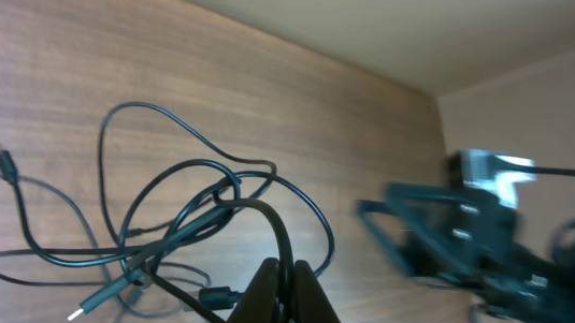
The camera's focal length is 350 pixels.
Of the pair the surface at x=423, y=4 and the surface at x=538, y=207, the one farther out is the surface at x=538, y=207.
Seen from the camera, the surface at x=215, y=46 lies at a depth of 58.0 cm.
From the viewpoint of this photo, the surface at x=505, y=115 is 88.5 cm away.
From the lens, the surface at x=10, y=179 is about 37.4 cm away.
The distance from the camera to the surface at x=418, y=272 is 31.2 cm.
From the surface at x=215, y=46 to the surface at x=418, y=272 it is 46.2 cm.
The estimated depth of the surface at x=476, y=192 from the camera is 26.9 cm.
The surface at x=10, y=179 lies at a distance from the surface at x=505, y=115 of about 101.0 cm.
